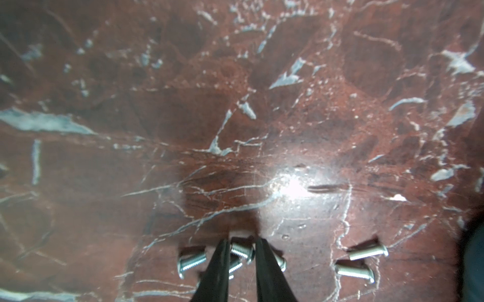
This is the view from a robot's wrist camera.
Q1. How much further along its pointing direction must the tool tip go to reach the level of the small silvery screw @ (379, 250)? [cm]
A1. 0.9 centimetres

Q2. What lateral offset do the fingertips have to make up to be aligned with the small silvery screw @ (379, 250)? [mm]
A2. right 89 millimetres

